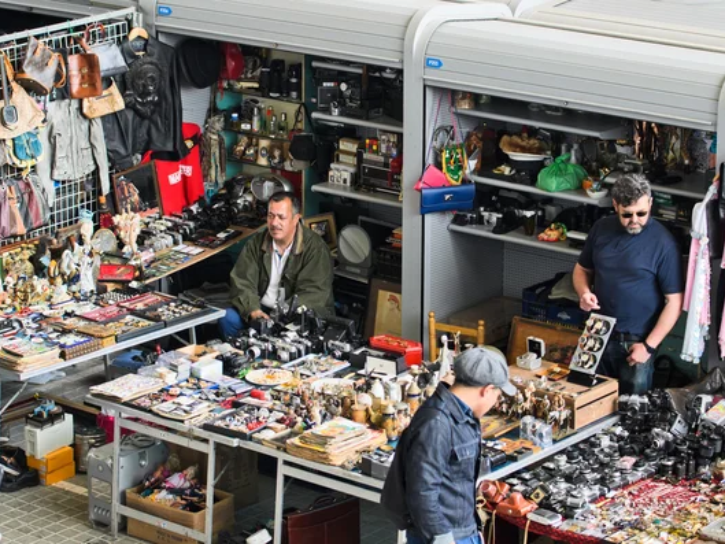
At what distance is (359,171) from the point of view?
11.0 meters

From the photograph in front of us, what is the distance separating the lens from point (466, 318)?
33.4 feet

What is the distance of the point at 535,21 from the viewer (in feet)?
32.7

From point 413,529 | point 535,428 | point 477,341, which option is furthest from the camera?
point 477,341

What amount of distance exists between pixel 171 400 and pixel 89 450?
1.05m

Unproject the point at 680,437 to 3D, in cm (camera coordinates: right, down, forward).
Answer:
(171, 89, 820)

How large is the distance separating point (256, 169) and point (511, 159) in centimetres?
269

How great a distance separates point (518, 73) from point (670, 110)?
1.05 metres

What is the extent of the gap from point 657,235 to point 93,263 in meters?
3.93

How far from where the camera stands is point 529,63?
9203mm

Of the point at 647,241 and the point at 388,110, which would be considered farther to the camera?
the point at 388,110

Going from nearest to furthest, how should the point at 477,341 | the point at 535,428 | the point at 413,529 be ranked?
the point at 413,529 → the point at 535,428 → the point at 477,341

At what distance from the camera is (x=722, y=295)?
28.5 ft

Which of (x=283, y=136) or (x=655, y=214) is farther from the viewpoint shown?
(x=283, y=136)

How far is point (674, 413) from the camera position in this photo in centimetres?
841

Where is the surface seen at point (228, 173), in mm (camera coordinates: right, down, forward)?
(-1060, -779, 12047)

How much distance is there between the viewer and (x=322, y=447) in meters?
7.81

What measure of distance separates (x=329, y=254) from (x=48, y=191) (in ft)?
6.47

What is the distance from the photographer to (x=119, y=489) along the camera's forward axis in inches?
343

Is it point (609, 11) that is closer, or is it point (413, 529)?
point (413, 529)

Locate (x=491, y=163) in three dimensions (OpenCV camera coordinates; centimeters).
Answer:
(87, -73, 1031)

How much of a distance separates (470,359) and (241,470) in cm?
295

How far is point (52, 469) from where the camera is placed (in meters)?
9.41
